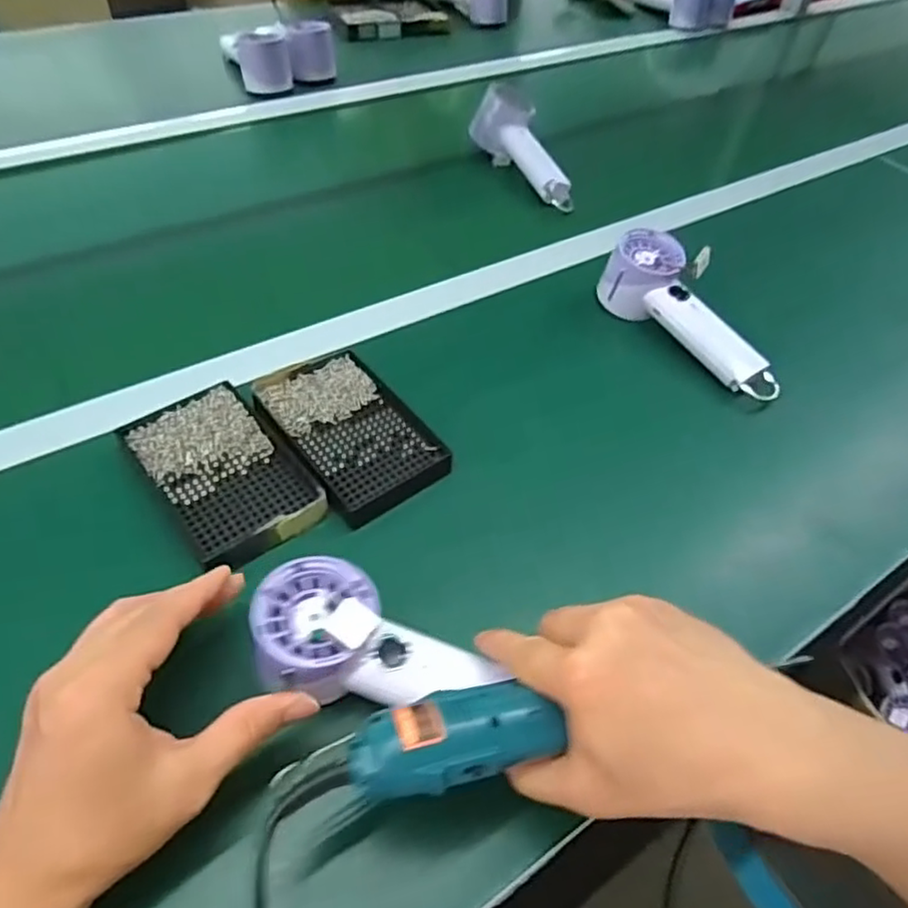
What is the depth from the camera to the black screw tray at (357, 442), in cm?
49.1
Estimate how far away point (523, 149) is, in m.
0.753
